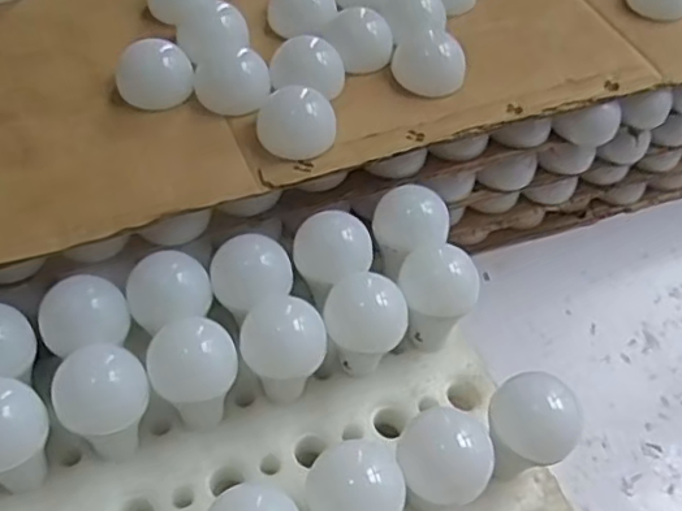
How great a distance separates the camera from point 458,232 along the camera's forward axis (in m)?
0.772

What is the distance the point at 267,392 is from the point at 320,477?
132mm

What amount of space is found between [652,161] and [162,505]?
62.6 centimetres

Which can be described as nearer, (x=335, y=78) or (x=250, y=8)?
(x=335, y=78)

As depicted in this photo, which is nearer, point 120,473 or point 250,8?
point 120,473

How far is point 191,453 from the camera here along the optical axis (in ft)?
1.848

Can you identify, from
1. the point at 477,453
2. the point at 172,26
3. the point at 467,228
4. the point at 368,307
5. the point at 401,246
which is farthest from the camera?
the point at 467,228

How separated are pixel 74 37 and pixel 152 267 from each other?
25.9 centimetres

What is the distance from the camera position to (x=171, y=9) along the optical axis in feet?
2.265

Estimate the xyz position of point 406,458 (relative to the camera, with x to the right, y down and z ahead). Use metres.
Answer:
(0.045, 0.139, 0.500)

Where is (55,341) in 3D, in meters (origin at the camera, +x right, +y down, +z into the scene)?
(-0.215, 0.065, 0.544)

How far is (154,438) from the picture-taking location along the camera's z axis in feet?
1.887

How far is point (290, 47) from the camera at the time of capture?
25.77 inches

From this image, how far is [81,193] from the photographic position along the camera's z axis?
1.835 feet

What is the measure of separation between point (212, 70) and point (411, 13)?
0.673 feet

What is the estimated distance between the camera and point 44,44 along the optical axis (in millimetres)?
669

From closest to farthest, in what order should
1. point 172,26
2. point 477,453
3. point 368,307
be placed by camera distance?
point 477,453
point 368,307
point 172,26

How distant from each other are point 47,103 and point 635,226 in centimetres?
64.0

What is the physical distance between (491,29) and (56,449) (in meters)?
0.558

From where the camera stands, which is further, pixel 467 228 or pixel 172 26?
pixel 467 228

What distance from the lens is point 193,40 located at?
0.659 metres

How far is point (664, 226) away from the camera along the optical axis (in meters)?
0.853

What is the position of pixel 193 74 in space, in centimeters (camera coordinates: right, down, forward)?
(-12.9, -15.8, 63.8)
